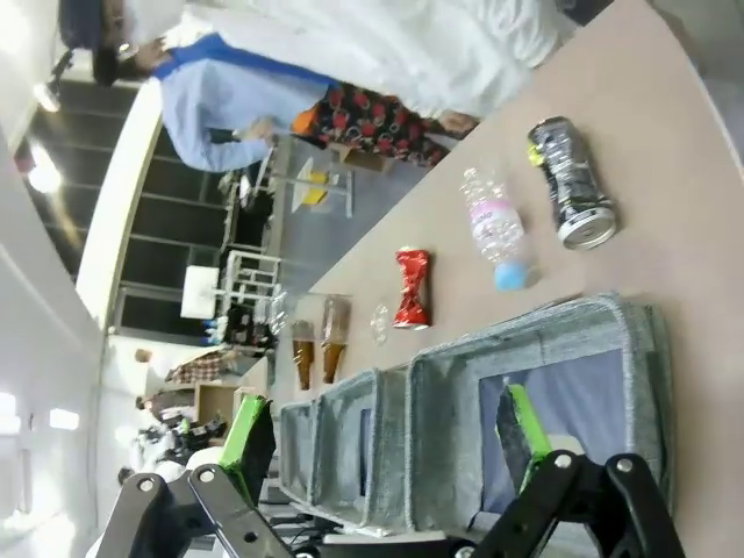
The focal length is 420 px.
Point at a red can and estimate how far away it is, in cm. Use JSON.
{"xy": [409, 287], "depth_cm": 61.0}
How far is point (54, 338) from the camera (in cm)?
331.7
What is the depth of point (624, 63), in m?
0.330
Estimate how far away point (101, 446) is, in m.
4.524
